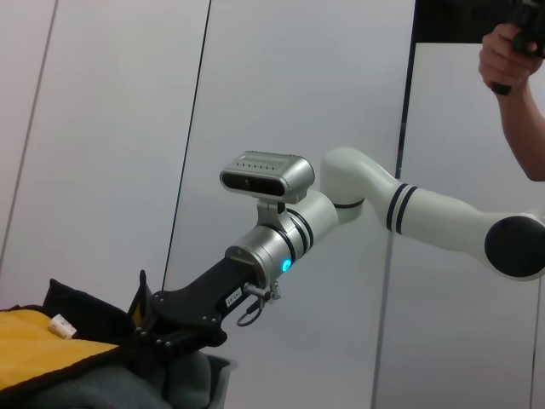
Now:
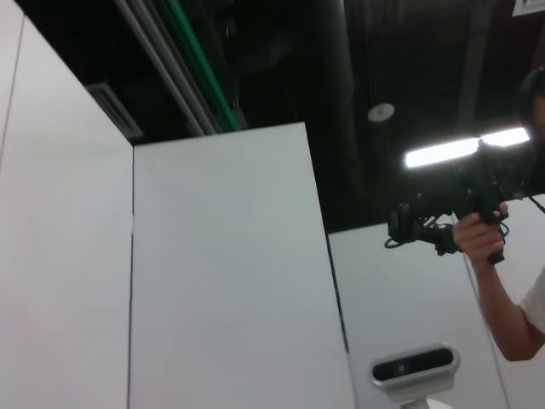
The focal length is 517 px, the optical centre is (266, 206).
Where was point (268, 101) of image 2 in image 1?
out of view
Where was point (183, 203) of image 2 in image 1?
out of view
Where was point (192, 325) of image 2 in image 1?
[254, 86]
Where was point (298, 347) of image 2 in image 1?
[350, 127]
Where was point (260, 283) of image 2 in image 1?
[328, 58]
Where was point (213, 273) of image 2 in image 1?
[284, 38]
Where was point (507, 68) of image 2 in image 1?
out of view
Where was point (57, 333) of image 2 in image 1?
[127, 52]
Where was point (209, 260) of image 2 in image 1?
[283, 24]
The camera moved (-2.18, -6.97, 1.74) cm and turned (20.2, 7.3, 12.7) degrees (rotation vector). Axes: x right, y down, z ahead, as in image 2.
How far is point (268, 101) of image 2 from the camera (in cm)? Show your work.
Same point in image 1: out of view, so can't triangulate
Depth by eye ≈ 247.6 cm
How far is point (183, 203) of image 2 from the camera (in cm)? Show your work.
Same point in image 1: out of view, so can't triangulate
Depth by eye ≈ 97.6 cm
